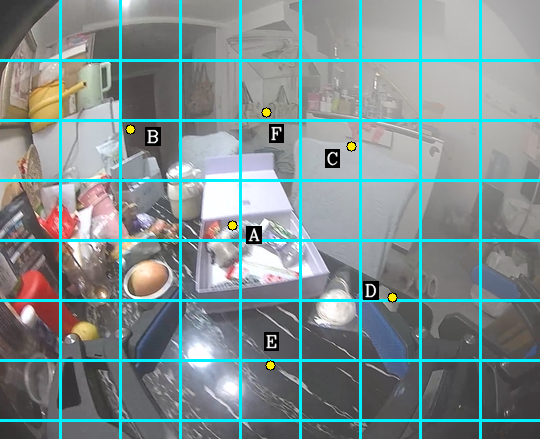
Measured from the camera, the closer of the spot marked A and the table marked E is the table marked E.
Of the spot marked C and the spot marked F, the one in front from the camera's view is the spot marked C.
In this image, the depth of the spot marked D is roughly 12.7 inches.
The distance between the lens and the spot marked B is 108.6 inches.
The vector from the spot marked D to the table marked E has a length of 9.7 inches.
